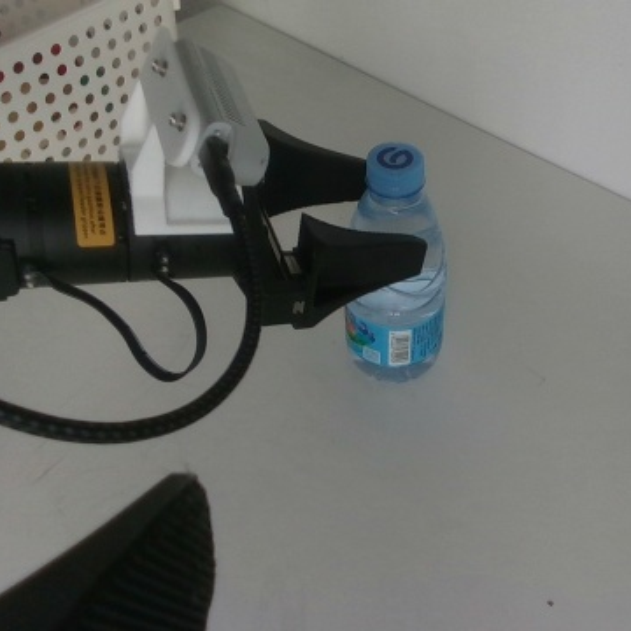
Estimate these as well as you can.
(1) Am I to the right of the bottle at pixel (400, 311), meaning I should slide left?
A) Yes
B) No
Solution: A
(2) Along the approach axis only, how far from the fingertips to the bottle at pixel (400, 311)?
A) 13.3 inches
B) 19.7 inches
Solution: A
